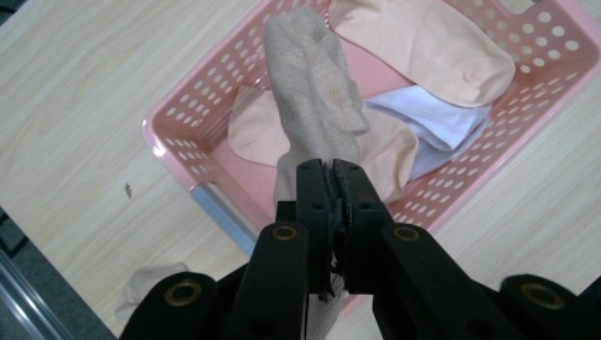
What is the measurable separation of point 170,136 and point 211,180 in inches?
1.94

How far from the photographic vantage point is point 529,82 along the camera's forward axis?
27.9cm

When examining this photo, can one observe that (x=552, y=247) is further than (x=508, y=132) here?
Yes

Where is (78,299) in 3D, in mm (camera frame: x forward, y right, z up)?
(965, -702, -410)

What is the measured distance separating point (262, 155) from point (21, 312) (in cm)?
116.3

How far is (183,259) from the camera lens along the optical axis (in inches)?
12.41

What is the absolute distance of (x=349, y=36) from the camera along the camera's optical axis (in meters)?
0.306

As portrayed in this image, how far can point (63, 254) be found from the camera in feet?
1.045

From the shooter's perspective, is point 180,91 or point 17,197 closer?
point 180,91

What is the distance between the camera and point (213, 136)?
310 mm

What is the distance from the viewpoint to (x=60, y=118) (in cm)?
32.0

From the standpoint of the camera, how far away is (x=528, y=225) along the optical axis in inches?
12.13

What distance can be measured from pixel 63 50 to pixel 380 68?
331 millimetres

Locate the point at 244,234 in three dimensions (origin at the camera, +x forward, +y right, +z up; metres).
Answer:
(0.227, -0.041, -0.047)

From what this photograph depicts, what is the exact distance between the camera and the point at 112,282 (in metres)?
0.317

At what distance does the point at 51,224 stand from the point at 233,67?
0.837 ft

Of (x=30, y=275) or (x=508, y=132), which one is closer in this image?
(x=508, y=132)

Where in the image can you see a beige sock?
(316, 99)
